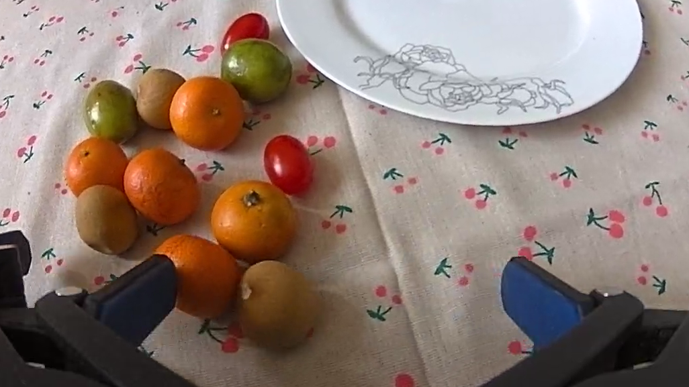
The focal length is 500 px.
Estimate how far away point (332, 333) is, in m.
0.165
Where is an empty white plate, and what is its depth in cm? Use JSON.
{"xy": [602, 15], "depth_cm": 24.3}
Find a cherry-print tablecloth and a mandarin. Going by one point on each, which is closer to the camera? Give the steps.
Cherry-print tablecloth: pixel (615, 162), depth ~ 19.9 cm
Mandarin: pixel (205, 273), depth ~ 15.7 cm
Comparison: 15.7 < 19.9
Answer: mandarin
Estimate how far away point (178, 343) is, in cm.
16.5
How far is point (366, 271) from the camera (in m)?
0.178
